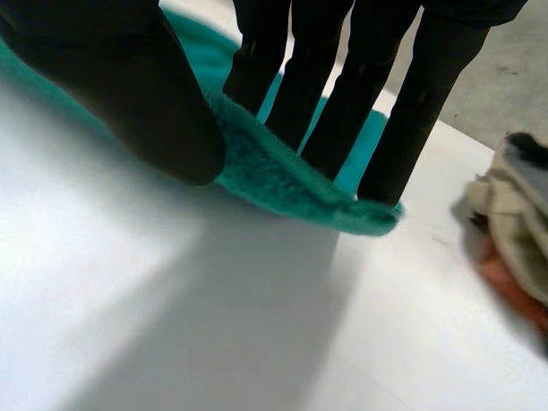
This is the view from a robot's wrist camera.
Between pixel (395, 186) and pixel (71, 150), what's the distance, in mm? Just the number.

183

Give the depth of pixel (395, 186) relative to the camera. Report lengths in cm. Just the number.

12.2

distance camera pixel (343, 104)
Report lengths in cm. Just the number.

13.1

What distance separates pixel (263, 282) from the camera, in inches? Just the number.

7.3

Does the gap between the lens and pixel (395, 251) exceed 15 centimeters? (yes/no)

yes

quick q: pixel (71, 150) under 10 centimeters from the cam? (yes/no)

no

